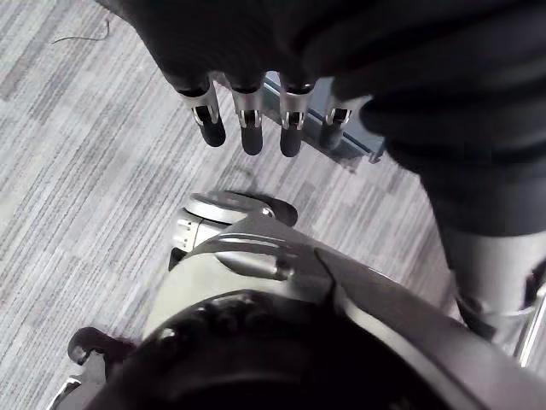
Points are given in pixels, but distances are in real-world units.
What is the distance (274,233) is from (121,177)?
0.47m

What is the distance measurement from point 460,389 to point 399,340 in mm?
20

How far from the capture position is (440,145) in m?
0.06

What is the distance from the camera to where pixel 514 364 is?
10.2cm

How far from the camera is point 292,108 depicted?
0.14 m

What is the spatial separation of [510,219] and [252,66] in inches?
3.35

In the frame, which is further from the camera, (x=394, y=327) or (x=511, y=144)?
(x=394, y=327)

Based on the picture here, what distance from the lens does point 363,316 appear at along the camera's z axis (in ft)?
0.32

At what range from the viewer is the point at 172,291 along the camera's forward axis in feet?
0.43

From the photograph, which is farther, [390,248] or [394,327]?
[390,248]

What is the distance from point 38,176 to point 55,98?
154mm

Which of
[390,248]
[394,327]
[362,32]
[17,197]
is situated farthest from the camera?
[390,248]

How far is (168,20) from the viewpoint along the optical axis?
2.72 inches

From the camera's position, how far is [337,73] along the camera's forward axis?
67mm

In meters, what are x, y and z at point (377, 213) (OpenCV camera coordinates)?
(0.245, 0.004, 0.657)

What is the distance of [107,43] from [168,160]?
0.831 feet

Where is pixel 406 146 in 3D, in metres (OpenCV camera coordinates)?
(0.034, -0.018, 0.070)

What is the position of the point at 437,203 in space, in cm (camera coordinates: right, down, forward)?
(4.4, -0.2, 7.3)

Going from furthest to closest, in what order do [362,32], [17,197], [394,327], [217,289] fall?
[17,197]
[217,289]
[394,327]
[362,32]

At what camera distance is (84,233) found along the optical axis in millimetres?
515

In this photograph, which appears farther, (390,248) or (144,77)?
(390,248)

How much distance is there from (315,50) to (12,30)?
2.415ft

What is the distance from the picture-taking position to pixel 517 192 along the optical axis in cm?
6.0
